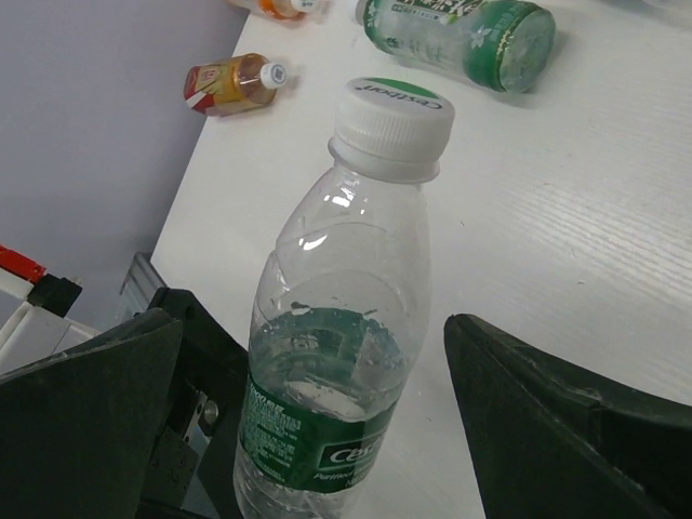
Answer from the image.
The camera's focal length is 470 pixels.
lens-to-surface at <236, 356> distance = 0.246 metres
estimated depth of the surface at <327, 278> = 0.148 metres
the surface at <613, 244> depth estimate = 0.333 metres
